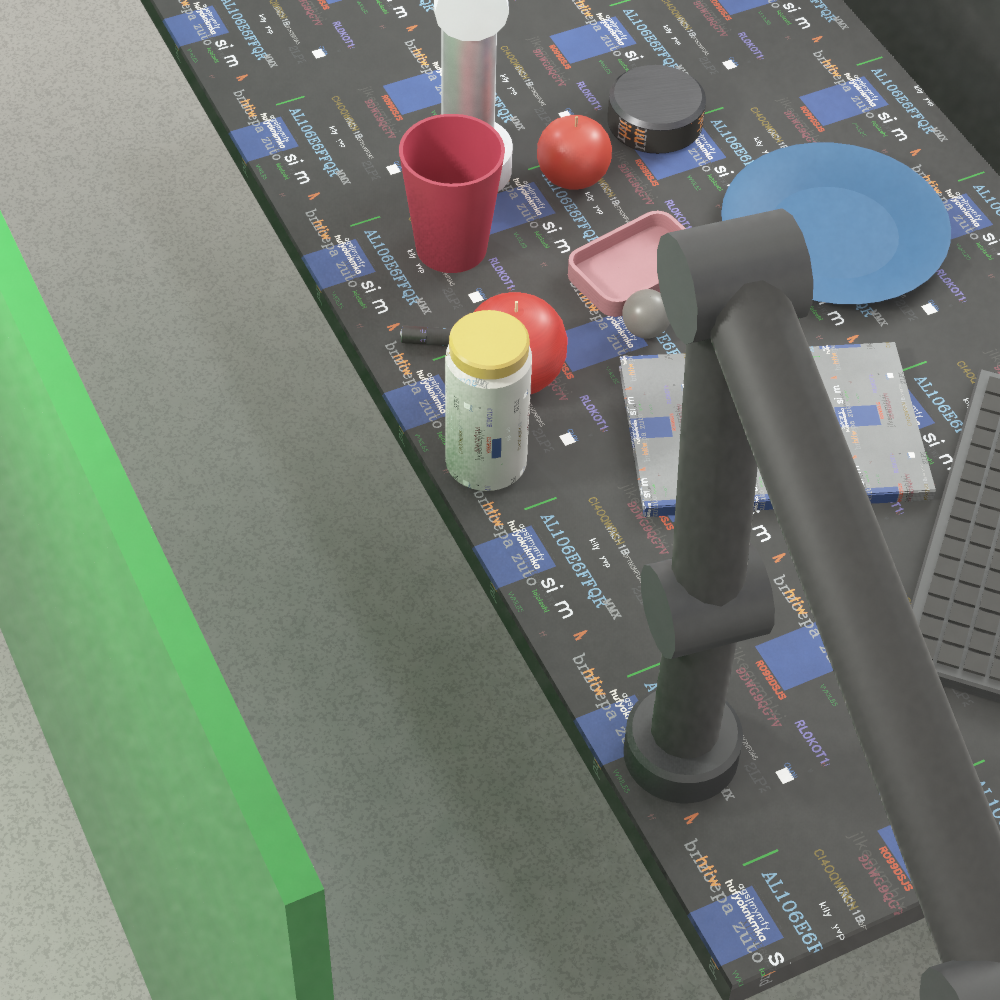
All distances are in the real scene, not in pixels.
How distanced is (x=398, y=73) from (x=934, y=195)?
491 mm

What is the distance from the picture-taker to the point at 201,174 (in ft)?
9.630

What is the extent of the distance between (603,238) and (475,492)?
0.914ft

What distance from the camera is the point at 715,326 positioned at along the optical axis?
1134 millimetres

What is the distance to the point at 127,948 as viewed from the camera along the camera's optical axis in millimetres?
2218

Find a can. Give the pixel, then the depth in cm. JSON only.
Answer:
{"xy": [656, 109], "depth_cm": 185.6}

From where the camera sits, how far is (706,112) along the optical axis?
1.907m

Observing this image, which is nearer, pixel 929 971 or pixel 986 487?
pixel 929 971

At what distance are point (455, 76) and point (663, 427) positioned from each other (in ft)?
1.120

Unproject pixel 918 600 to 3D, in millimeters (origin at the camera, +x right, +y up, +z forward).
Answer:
(306, -73, 1563)

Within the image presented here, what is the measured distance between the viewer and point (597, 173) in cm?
181.2

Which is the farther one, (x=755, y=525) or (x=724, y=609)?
(x=755, y=525)

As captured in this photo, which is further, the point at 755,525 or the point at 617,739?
the point at 755,525

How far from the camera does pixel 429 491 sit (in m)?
1.660

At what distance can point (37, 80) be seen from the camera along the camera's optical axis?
9.997ft

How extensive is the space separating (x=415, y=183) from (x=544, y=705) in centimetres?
87.2

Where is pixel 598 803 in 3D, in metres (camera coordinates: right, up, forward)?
(0.108, -0.332, 2.337)

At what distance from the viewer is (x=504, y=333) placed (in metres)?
1.541

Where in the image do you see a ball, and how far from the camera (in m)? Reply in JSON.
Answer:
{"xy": [645, 314], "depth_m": 1.706}
